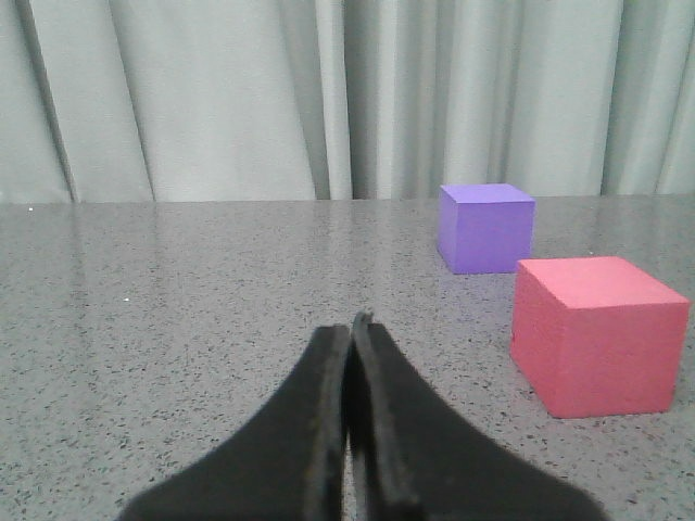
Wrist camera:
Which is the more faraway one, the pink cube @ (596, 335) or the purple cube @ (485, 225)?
the purple cube
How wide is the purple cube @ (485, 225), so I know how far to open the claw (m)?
about 0.080 metres
